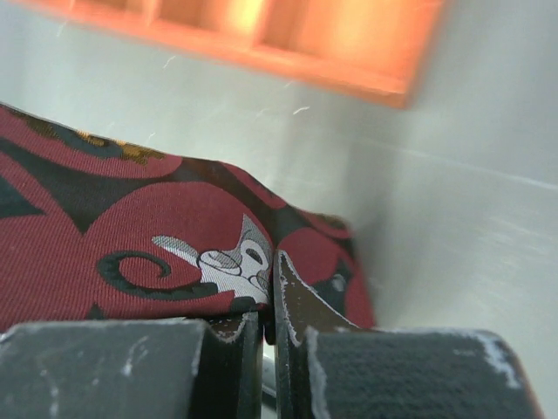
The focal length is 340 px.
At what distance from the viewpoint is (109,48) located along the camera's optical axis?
1.032 feet

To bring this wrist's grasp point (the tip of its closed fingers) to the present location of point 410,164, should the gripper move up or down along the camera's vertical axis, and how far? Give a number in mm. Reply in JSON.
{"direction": "up", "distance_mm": 51}

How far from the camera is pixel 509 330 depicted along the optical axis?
201 millimetres

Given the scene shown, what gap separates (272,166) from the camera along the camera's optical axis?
256 millimetres

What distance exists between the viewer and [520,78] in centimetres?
18.8

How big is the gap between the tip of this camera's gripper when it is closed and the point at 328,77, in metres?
0.104

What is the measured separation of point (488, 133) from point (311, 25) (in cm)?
13.3

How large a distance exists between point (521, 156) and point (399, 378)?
0.689 feet

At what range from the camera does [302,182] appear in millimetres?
248

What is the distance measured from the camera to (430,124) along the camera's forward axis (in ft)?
0.687

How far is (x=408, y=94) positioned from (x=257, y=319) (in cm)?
18.6

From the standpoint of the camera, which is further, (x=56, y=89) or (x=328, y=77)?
(x=56, y=89)

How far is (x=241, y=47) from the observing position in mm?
205

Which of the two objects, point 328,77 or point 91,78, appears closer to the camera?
point 328,77

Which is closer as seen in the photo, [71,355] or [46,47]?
[71,355]

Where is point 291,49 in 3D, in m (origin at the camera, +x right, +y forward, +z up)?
(0.009, 0.236, 0.113)

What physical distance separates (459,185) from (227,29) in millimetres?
198

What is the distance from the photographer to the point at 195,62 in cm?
27.6

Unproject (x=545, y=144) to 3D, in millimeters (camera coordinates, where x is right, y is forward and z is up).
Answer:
(147, 187, 37)

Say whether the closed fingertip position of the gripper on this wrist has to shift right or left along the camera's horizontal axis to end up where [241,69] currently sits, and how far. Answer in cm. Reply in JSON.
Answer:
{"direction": "left", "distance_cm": 2.5}

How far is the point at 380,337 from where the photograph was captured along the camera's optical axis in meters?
0.033

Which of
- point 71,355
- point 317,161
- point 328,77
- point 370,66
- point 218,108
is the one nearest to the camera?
point 71,355

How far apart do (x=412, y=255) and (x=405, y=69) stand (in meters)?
0.113

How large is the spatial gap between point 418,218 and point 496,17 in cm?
12.2

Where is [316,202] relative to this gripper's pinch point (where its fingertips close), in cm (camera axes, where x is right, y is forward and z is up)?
(3.1, 9.5, 2.7)

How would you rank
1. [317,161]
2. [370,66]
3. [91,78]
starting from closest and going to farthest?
[370,66], [317,161], [91,78]

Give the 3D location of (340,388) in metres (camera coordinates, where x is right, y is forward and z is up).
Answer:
(0.005, 0.030, -0.016)
